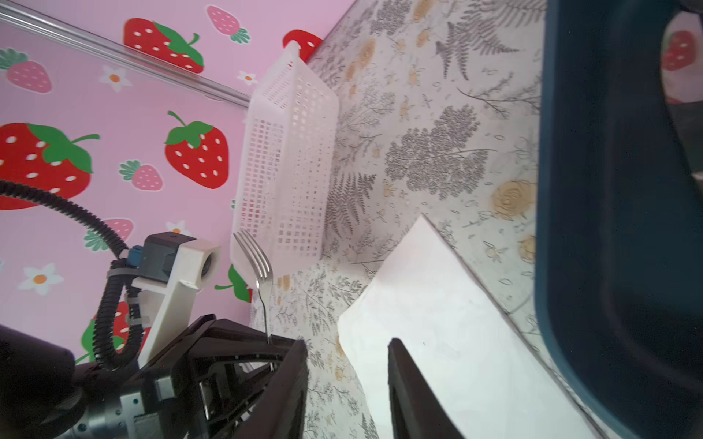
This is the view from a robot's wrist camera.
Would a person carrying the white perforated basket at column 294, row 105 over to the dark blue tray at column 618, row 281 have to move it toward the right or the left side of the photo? Right.
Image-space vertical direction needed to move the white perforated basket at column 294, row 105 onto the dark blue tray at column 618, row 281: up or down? Down.
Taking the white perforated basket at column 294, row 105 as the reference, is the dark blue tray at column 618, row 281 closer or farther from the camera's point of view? Closer.
